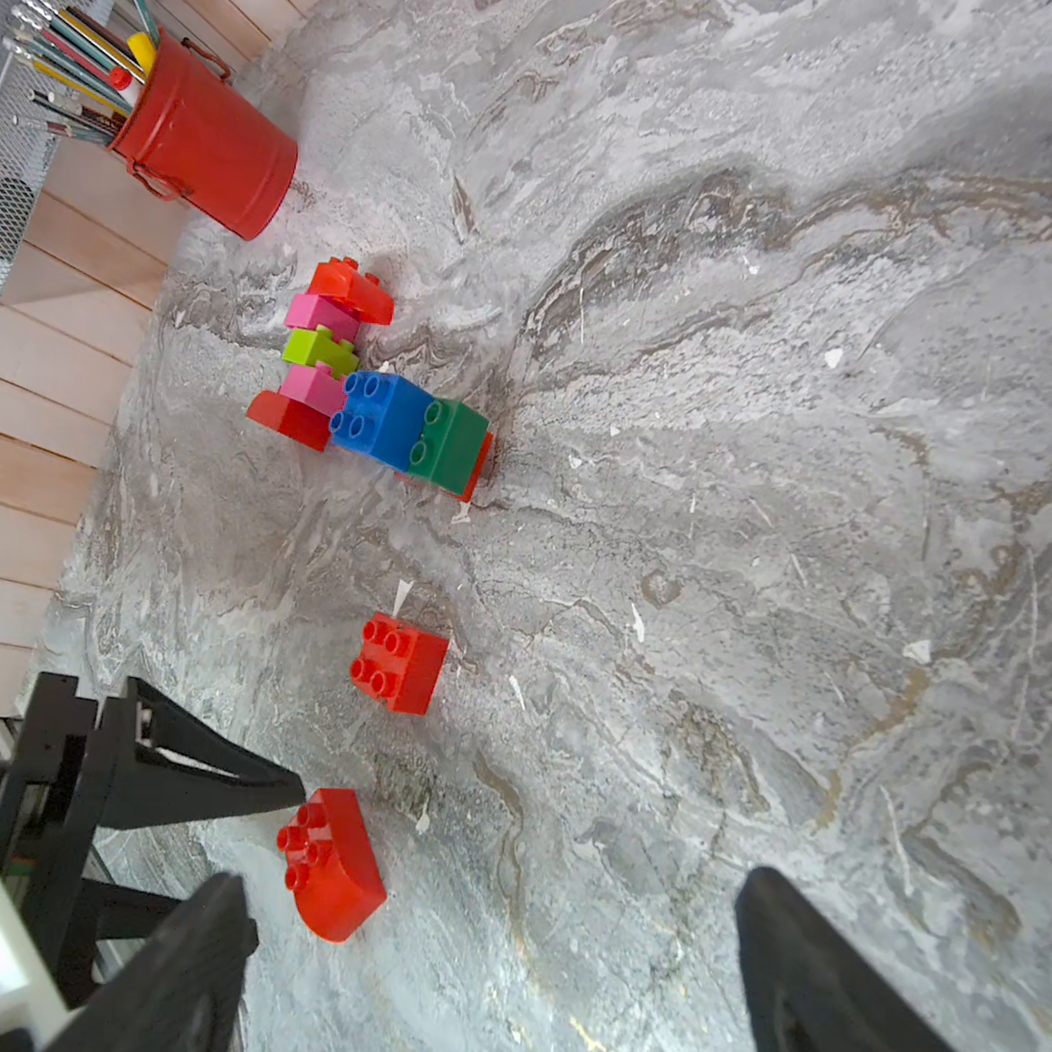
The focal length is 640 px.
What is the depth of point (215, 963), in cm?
8.5
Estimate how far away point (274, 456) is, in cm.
44.0
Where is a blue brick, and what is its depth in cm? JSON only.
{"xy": [376, 427], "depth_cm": 25.9}
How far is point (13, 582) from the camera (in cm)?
68.3
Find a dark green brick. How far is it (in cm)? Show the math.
Pixel: (447, 451)
Endpoints: (434, 484), (462, 404)
Size in pixels = sqrt((462 - 434)**2 + (484 - 404)**2) = 85 px
True size ~ 3.2 cm
Depth = focal length * true size / size in pixels = 640 * 3.2 / 85 = 24.1 cm
